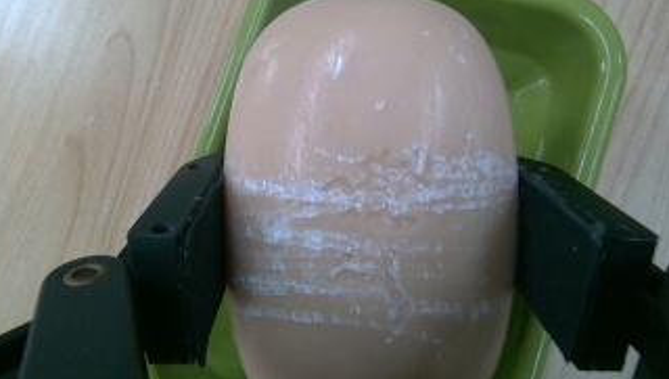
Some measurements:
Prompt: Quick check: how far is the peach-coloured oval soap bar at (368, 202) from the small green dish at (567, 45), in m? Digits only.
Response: 0.076

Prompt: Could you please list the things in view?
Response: Soap bar, green dish, black gripper jaws, wooden surface

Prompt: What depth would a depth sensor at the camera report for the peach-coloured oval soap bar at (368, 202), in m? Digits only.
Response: 0.071

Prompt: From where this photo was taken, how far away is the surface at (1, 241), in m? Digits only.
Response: 0.159

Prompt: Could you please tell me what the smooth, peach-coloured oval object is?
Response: It looks like a bar of soap.

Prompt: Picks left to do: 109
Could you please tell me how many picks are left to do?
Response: 109 picks

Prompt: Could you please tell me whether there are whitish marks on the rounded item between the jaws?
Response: Yes, there are whitish marks across it.

